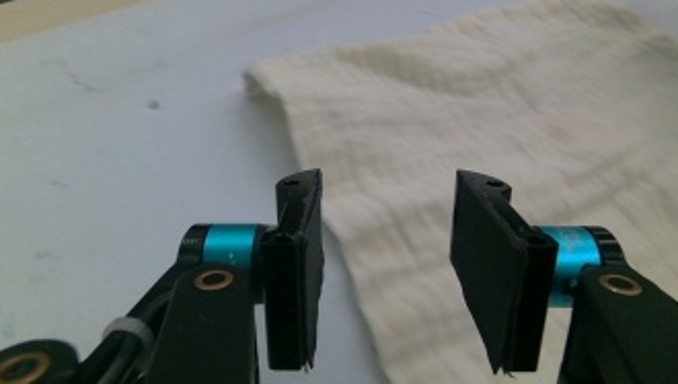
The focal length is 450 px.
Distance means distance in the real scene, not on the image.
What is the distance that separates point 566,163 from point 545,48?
0.353 ft

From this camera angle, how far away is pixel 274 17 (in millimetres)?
285

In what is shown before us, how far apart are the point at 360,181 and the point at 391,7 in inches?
6.38

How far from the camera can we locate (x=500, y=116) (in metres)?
0.244

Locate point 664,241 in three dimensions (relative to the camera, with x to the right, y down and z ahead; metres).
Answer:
(0.148, 0.022, 0.199)

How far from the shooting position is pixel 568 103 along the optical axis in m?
0.257

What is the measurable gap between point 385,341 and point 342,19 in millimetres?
213

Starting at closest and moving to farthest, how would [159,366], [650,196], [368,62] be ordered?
[159,366] → [650,196] → [368,62]

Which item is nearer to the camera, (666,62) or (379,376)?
(379,376)

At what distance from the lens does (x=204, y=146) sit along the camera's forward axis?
211 millimetres

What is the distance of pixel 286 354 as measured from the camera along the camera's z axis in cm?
7.9

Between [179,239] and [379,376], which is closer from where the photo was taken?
[379,376]

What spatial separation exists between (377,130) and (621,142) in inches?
5.33

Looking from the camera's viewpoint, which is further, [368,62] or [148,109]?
[368,62]

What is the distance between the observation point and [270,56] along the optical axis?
0.259m

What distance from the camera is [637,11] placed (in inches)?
13.32

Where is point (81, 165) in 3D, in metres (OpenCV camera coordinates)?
(-0.114, -0.012, 0.198)

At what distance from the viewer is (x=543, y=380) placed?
15.6cm

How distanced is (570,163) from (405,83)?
98 millimetres

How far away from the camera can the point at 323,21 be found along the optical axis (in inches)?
11.33

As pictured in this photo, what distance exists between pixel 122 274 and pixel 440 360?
12.1 cm

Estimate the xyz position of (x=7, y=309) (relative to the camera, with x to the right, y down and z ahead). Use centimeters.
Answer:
(-11.5, 4.1, 15.6)

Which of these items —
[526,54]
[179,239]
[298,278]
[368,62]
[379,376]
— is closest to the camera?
[298,278]
